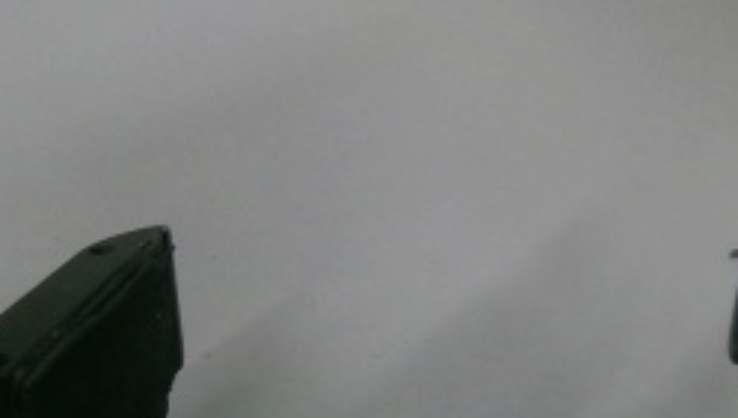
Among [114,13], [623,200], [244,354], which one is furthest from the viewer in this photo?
[114,13]

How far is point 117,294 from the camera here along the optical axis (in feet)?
0.241

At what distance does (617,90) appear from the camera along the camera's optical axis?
0.520ft

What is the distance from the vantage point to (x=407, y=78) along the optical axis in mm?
158

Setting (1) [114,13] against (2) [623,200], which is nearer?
(2) [623,200]

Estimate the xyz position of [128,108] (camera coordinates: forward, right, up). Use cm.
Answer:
(15.1, -5.5, 2.3)

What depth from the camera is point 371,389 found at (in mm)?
119

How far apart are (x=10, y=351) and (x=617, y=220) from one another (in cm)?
11.8

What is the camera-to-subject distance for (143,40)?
0.162 metres

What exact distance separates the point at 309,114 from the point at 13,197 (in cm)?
6.6

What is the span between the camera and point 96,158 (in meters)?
0.143

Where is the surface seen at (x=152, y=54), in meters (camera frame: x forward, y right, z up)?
(0.159, -0.053, 0.038)

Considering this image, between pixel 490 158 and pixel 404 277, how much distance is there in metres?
0.036

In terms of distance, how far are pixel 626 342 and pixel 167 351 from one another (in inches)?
3.42

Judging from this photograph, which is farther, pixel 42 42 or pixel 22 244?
pixel 42 42

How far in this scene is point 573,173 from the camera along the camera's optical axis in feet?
0.476

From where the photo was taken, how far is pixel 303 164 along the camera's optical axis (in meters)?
0.144

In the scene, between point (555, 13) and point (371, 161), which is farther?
point (555, 13)

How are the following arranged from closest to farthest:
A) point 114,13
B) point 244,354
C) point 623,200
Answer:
point 244,354
point 623,200
point 114,13

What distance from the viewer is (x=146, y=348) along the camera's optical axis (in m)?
0.080

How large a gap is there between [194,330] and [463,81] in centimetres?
8.6

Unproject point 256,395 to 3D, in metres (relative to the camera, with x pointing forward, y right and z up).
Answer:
(0.118, -0.020, -0.034)

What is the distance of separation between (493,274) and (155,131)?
0.268ft
